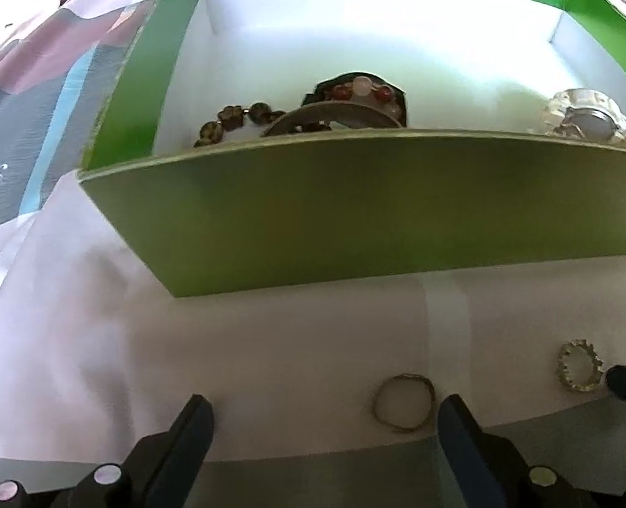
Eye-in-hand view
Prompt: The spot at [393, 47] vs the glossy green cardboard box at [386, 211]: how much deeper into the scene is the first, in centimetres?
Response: 11.7 cm.

